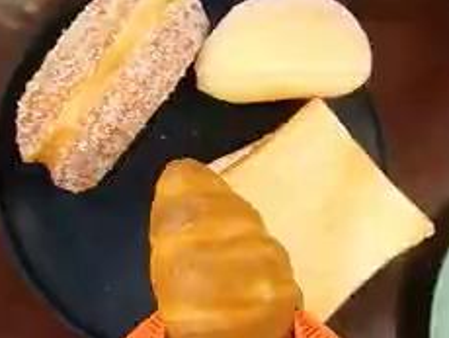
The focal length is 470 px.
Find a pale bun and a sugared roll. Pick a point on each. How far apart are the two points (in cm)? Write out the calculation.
Pale bun: at (285, 49), depth ≈ 26.9 cm
Sugared roll: at (112, 81), depth ≈ 24.0 cm
Difference across the image ≈ 9.7 cm
Depth difference = 26.9 - 24.0 = 2.9 cm
Straight-line distance = sqrt(difference across the image^2 + depth difference^2) = sqrt(9.7^2 + 2.9^2) = 10.1 cm
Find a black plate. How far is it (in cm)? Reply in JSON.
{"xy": [51, 243], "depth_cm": 28.0}
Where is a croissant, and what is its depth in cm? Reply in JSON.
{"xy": [225, 315], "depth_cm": 16.4}
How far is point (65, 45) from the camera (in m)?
0.238
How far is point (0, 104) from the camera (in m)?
0.269
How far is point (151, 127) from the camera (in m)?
0.300
